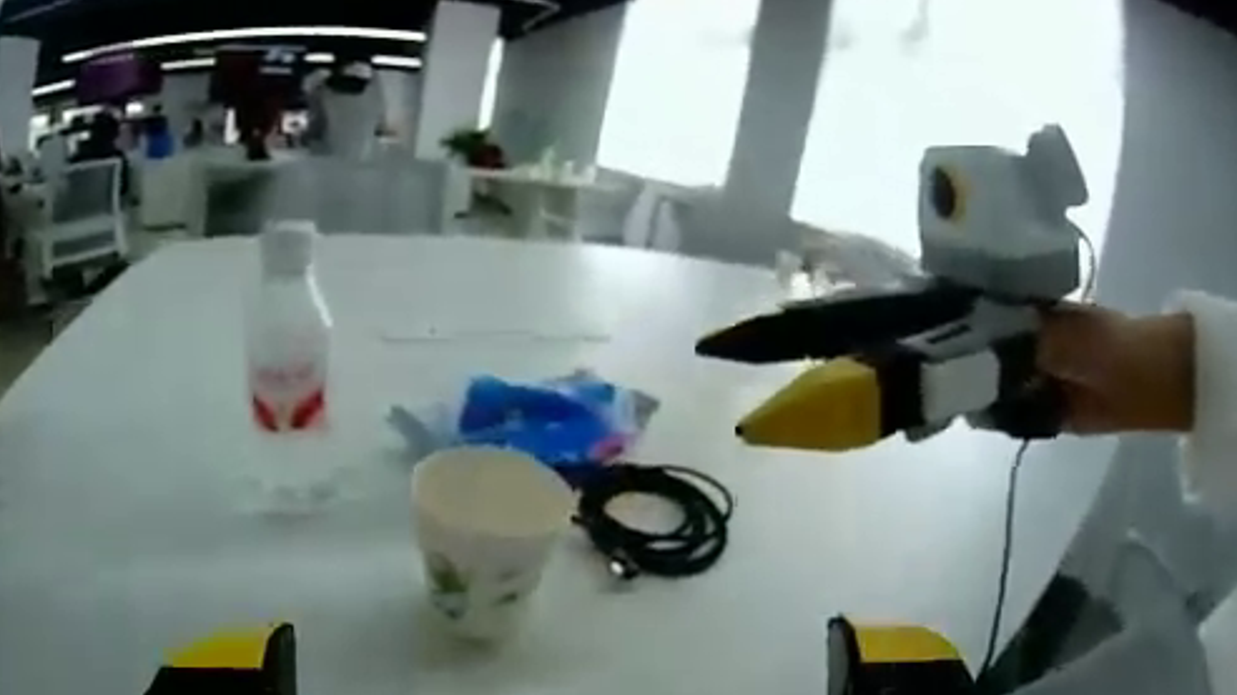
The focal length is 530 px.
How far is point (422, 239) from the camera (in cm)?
108.1
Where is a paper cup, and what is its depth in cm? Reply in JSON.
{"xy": [493, 535], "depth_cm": 21.3}
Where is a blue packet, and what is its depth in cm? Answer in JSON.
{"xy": [535, 412], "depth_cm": 41.3}
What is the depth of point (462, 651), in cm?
24.8
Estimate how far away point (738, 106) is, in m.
2.859
